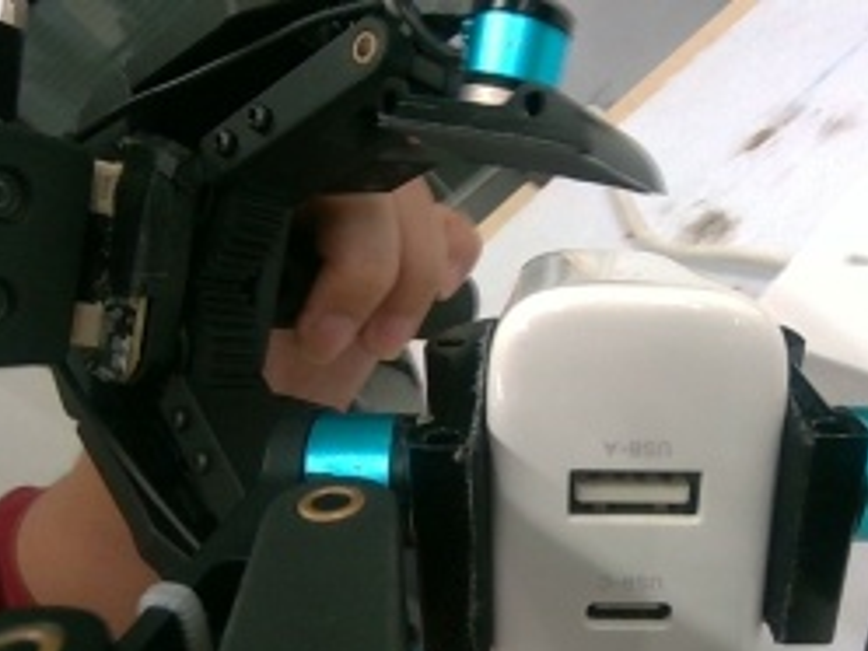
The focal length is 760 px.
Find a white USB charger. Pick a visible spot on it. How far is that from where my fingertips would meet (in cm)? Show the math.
Where the fingertips would meet: at (605, 463), depth: about 11.2 cm
White USB charger: at (628, 383), depth: about 8.6 cm
Forward = object depth - fingertip depth = 8.6 - 11.2 = -2.6 cm
Right of the fingertips: about 0.1 cm
Down from the fingertips: about -1.1 cm
Distance = sqrt(forward^2 + right^2 + down^2) = sqrt((-2.6)^2 + 0.1^2 + (-1.1)^2) = 2.8 cm
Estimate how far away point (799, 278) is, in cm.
25.8
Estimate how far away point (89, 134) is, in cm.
15.2
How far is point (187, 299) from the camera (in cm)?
14.8
